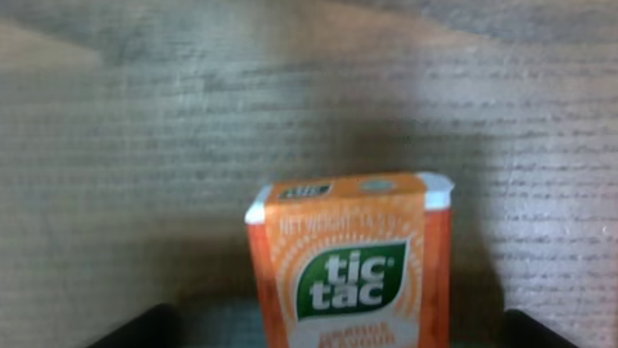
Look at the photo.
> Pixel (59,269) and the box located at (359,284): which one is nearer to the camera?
I'd say the box located at (359,284).
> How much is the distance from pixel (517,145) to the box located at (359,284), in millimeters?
Around 45 mm.
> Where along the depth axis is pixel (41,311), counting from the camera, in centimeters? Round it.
Its depth is about 10 cm.
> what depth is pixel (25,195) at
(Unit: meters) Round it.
Around 0.09 m.
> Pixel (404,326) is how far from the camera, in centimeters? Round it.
Looks like 7 cm.
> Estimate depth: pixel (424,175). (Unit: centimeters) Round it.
Maybe 9 cm.
